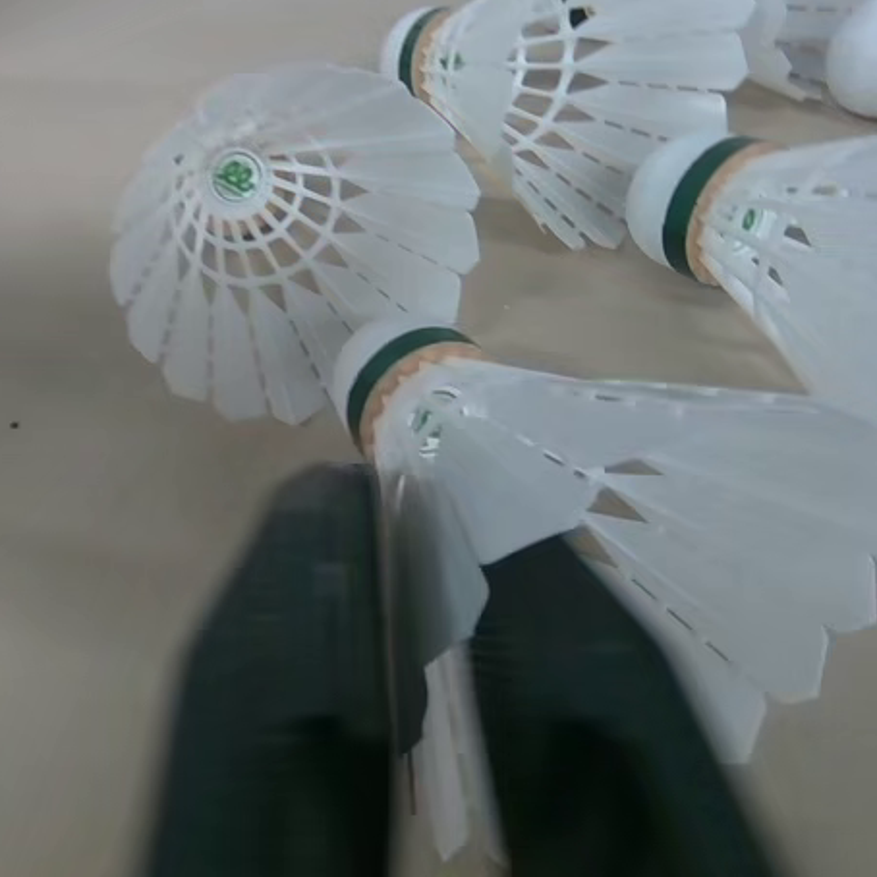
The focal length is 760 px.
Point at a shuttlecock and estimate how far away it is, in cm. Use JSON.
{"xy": [298, 211], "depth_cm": 14.6}
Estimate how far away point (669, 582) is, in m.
0.092
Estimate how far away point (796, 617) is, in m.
0.085
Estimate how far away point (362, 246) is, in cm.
14.6
